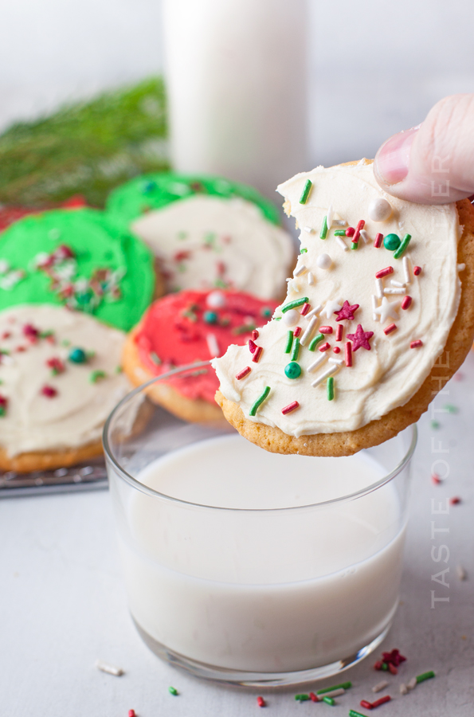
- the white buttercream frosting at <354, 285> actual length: 2.5 inches
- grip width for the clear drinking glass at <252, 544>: 3.6 inches
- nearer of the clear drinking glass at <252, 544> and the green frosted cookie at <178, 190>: The clear drinking glass
